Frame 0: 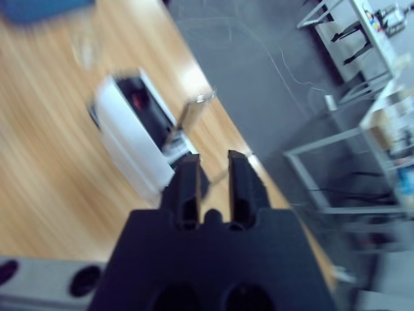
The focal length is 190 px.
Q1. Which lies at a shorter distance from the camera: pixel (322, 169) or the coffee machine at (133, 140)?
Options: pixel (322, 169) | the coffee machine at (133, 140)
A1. the coffee machine at (133, 140)

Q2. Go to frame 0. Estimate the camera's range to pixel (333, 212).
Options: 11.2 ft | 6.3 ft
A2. 6.3 ft

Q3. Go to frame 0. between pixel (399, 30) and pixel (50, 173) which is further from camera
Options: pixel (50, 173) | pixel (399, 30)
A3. pixel (399, 30)

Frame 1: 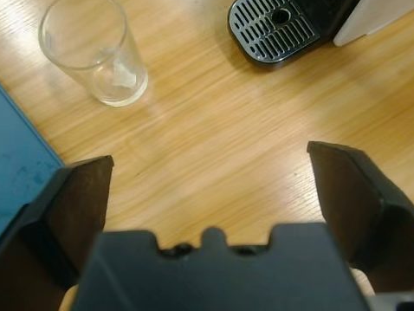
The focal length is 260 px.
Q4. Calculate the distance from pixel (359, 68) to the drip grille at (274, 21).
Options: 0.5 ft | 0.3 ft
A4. 0.3 ft

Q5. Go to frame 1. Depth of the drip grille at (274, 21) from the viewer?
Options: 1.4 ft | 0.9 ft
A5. 0.9 ft

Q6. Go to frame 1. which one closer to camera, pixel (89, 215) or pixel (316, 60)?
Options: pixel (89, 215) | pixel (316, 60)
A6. pixel (89, 215)

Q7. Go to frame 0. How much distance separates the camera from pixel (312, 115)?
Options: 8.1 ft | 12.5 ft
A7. 8.1 ft

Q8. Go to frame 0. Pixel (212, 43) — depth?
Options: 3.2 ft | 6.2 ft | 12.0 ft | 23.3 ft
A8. 6.2 ft

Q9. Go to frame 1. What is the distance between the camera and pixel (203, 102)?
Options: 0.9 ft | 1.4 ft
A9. 0.9 ft

